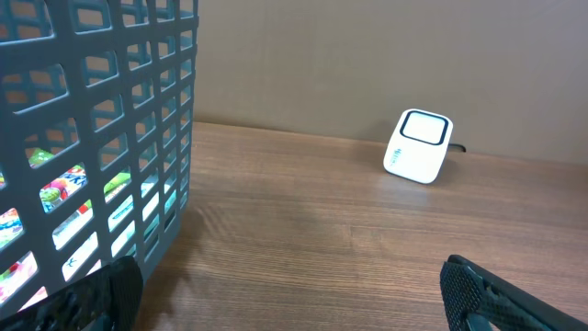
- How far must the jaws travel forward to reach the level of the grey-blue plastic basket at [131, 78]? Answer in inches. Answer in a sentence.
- Along where the gripper points, the separation between its tips and the grey-blue plastic basket at [131, 78] is 4.1 in.
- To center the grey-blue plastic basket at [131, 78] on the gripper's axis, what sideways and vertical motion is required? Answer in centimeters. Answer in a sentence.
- The sideways and vertical offset from the gripper's axis to the grey-blue plastic basket at [131, 78] is 9.2 cm to the left and 4.3 cm up.
